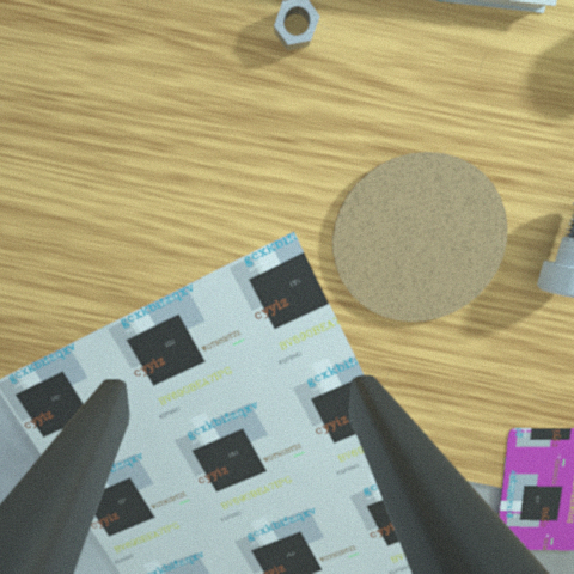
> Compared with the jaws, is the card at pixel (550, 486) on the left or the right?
Right.
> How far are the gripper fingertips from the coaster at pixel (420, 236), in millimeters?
About 164 mm.
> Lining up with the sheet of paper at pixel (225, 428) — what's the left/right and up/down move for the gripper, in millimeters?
7 mm left; 106 mm down.
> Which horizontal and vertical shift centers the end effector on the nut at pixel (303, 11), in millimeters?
32 mm right; 125 mm up.
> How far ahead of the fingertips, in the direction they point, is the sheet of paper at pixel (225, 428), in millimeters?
About 125 mm.
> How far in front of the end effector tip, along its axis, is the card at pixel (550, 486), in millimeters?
About 109 mm.
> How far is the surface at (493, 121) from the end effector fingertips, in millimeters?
About 205 mm.
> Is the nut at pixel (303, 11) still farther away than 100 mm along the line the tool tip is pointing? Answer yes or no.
Yes.
